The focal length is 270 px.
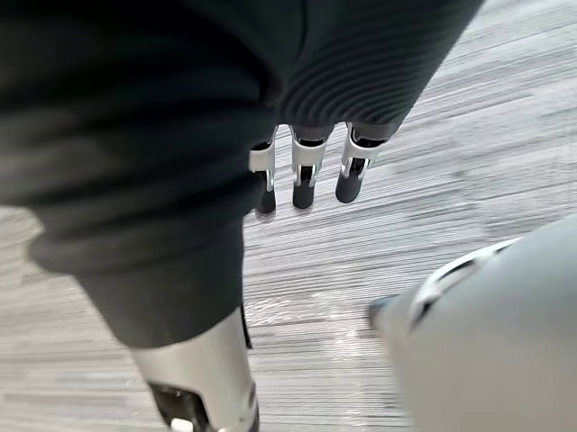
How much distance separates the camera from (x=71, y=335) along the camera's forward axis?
0.803 m

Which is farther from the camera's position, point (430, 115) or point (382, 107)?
point (430, 115)

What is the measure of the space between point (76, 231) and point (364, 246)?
54.1 centimetres

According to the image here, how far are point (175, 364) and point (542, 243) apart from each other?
0.614 ft

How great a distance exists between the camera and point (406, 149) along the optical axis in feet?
1.805

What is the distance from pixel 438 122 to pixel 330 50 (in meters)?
0.583

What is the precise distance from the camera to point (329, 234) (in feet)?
1.889

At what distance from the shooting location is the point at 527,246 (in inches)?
6.04

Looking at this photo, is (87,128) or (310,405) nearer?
(87,128)

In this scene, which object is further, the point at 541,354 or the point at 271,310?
the point at 271,310

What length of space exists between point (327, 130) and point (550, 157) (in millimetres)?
562

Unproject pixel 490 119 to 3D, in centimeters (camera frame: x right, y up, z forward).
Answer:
(39.4, 20.3, 50.9)

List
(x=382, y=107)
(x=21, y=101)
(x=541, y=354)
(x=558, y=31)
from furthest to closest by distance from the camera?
(x=558, y=31)
(x=541, y=354)
(x=382, y=107)
(x=21, y=101)

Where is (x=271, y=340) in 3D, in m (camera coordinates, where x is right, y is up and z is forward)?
(-0.020, -0.244, 0.584)

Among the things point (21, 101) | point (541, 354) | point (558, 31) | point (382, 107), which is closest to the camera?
point (21, 101)

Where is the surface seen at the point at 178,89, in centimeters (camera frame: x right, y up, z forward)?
(-1.7, 2.3, 4.6)

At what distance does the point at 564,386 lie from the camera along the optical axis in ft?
0.391

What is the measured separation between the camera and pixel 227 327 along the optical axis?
0.069 metres

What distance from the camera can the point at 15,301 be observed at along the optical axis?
3.037 feet

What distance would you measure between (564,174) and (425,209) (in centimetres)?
22.6

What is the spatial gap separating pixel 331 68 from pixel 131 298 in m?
0.074

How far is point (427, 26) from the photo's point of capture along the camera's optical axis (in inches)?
2.45

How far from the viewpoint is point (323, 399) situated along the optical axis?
533mm
